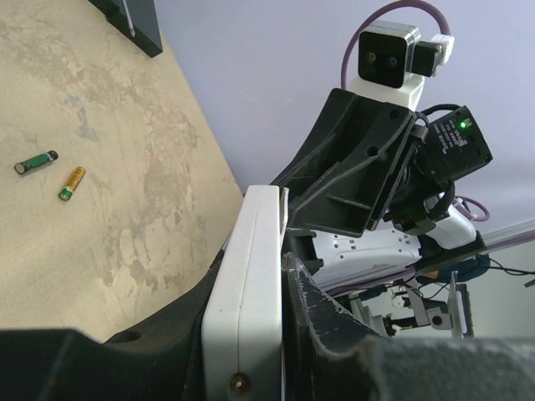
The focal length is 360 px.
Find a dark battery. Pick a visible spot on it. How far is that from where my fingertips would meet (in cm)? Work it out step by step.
Where the fingertips would meet: at (261, 262), depth ≈ 14.8 cm
Dark battery: at (42, 159), depth ≈ 32.9 cm
Ahead = object depth − fingertip depth = 32.9 − 14.8 = 18.1 cm
Right of the fingertips ≈ -21.3 cm
Down from the fingertips ≈ -6.5 cm
Distance = √(ahead² + right² + down²) = √(18.1² + (-21.3)² + (-6.5)²) = 28.7 cm
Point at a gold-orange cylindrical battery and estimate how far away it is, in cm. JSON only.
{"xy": [78, 173], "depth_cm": 36.6}
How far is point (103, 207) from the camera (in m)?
0.392
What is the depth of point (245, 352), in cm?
8.2
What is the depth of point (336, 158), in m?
0.268
